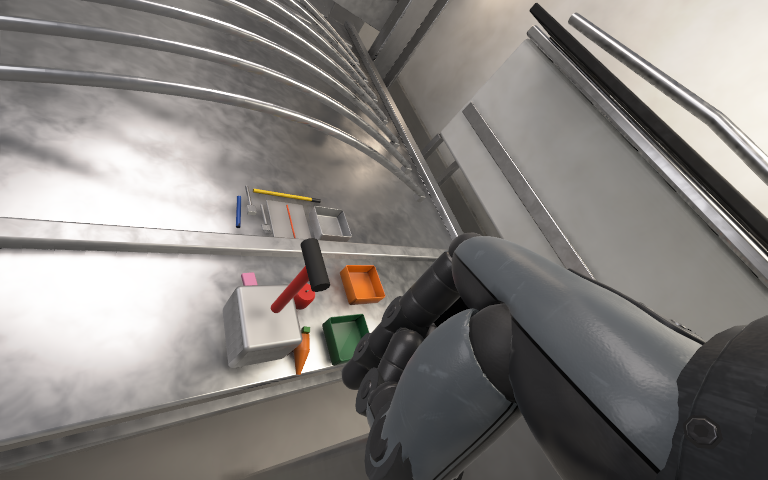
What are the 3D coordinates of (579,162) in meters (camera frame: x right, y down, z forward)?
(1.102, -0.437, 1.819)

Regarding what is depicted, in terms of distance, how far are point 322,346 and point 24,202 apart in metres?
0.763

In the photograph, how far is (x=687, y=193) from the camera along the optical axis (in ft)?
4.766

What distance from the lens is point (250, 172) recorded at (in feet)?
3.799

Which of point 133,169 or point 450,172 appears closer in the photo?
point 133,169

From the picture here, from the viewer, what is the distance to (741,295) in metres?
1.332

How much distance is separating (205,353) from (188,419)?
1.542ft

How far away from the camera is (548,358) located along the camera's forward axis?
64 mm

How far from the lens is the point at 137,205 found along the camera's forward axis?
0.853 m

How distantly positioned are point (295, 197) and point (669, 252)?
1.705 m

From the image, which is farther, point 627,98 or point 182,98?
point 627,98

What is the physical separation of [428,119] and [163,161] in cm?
319.3

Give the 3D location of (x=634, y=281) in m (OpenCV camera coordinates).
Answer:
(1.241, 0.206, 1.599)

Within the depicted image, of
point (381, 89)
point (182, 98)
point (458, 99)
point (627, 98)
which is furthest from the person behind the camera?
point (458, 99)

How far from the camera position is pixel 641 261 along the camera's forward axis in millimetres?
1583

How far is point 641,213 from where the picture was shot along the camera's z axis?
62.81 inches

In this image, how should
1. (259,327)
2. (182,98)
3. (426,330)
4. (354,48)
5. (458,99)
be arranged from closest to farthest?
1. (426,330)
2. (259,327)
3. (182,98)
4. (354,48)
5. (458,99)

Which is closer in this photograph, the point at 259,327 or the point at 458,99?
the point at 259,327

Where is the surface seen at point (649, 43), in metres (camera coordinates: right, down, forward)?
(1.828, -1.353, 2.222)

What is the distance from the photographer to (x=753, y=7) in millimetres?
1870

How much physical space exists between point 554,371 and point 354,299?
3.360 feet

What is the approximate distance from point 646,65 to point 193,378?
7.984 feet

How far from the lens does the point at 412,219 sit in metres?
1.633
